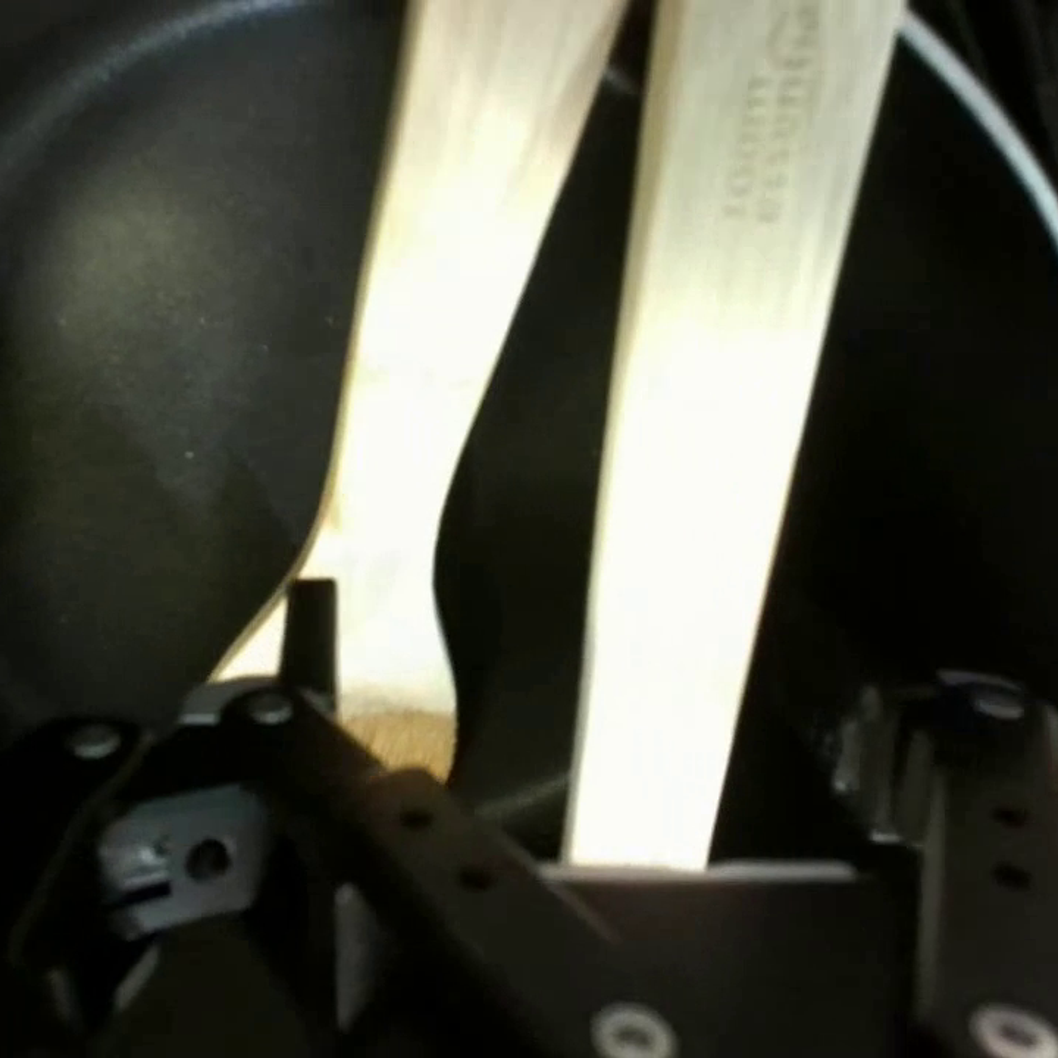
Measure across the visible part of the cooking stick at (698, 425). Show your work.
True size ≈ 2.3 cm
Endpoints: (608, 413), (801, 439)
Size in pixels = √((801 − 608)² + (439 − 413)²) = 195 px
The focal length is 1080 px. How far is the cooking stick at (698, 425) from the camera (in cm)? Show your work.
Distance from the camera = focal length × true size / size in pixels = 1080 × 2.3 / 195 = 12.7 cm
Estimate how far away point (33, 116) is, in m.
0.200
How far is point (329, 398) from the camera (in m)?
0.232
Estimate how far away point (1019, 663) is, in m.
0.168
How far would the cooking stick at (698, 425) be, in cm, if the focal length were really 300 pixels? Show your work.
Distance from the camera = focal length × true size / size in pixels = 300 × 2.3 / 195 = 3.5 cm
